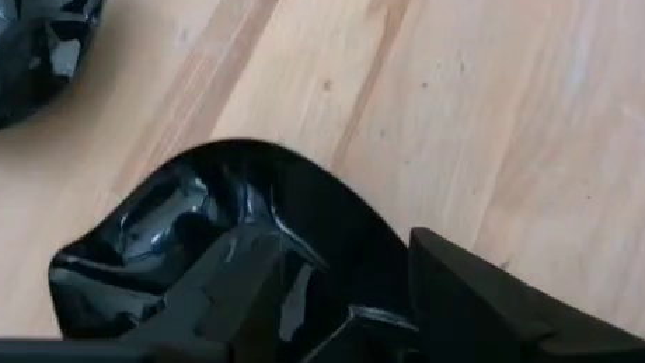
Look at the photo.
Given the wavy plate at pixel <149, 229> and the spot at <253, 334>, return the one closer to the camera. The spot at <253, 334>
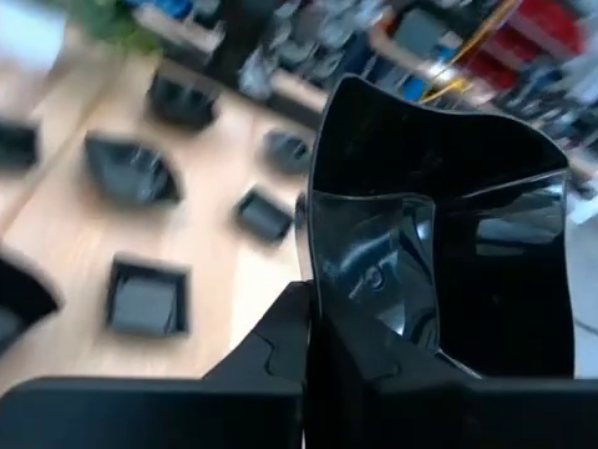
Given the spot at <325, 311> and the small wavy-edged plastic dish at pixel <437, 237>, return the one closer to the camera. The spot at <325, 311>
